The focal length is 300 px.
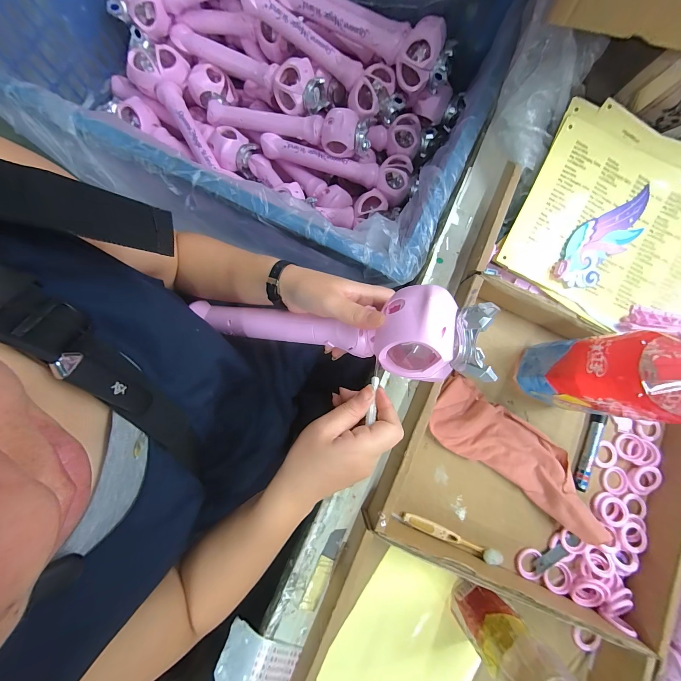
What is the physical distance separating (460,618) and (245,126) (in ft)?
3.046

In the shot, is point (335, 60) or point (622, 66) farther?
point (335, 60)

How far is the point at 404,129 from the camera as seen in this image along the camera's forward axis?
0.644 meters

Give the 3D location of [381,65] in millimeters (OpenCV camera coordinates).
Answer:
(83, -554, 594)

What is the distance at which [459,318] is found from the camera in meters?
0.254

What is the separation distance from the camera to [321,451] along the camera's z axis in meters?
0.239

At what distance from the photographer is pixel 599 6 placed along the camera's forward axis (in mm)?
307

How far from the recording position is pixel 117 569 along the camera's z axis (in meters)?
0.202

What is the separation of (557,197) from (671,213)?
0.532 ft

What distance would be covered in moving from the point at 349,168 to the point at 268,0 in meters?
0.317

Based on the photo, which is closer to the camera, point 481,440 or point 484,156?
point 481,440

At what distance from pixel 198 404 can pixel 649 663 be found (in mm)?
584

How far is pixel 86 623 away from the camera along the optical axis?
17.7 cm

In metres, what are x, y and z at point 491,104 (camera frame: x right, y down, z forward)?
(0.228, -0.357, 0.447)

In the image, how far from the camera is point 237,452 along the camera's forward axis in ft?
1.297

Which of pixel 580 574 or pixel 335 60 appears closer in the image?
pixel 580 574

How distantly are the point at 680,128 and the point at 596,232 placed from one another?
195 millimetres

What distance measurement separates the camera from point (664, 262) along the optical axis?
1.341ft

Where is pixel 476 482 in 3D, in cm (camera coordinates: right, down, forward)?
(18.6, 19.4, 40.4)

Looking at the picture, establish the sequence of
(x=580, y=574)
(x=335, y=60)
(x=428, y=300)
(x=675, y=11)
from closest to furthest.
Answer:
(x=428, y=300) → (x=675, y=11) → (x=580, y=574) → (x=335, y=60)

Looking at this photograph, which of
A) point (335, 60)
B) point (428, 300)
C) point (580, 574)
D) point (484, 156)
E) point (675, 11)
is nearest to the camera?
point (428, 300)

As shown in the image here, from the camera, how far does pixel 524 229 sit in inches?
15.91

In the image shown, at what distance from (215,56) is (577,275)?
32.46 inches
